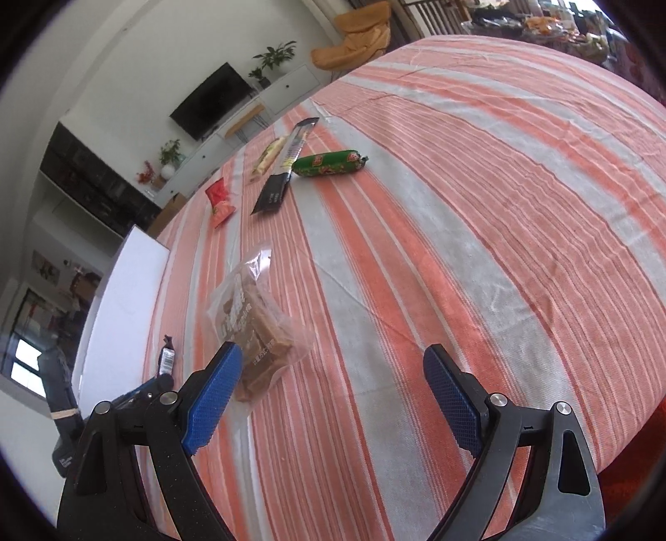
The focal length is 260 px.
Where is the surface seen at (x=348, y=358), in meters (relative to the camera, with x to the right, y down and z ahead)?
(0.011, 0.049, 0.149)

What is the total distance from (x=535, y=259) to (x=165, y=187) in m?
3.360

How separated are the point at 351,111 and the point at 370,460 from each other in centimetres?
40.6

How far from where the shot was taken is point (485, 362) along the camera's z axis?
10.4 centimetres

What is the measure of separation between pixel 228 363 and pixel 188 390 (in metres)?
0.026

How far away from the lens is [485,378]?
0.329ft

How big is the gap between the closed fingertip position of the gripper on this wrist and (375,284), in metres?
0.055

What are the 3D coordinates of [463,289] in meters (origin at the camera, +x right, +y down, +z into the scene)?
(0.075, 0.008, 0.130)

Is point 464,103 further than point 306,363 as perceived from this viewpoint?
Yes

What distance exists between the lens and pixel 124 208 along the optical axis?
2495mm

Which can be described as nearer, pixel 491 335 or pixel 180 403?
pixel 180 403

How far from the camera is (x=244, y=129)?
7.565 feet

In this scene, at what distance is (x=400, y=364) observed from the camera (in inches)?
5.09

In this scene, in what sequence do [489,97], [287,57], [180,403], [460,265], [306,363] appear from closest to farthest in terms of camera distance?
1. [180,403]
2. [460,265]
3. [306,363]
4. [489,97]
5. [287,57]

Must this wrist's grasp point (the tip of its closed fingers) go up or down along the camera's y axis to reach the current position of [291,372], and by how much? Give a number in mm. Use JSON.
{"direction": "down", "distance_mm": 29}

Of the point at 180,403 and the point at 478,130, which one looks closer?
the point at 180,403

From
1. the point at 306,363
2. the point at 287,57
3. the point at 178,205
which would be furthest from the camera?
the point at 178,205

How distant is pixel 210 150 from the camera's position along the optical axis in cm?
239.7

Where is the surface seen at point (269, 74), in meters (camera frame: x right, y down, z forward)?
(-0.637, -2.138, 2.066)

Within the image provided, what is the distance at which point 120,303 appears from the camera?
32.0cm

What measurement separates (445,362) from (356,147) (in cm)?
25.1

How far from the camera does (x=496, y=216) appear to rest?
0.137m

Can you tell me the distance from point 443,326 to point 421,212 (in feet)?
0.281

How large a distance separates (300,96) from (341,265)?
2.779 m

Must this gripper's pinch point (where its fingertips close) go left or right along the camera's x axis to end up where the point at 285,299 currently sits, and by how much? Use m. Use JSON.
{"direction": "left", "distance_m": 0.036}

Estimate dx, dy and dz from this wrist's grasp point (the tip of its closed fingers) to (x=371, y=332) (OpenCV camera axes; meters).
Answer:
(0.024, -0.003, 0.019)

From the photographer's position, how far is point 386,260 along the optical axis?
16.9cm
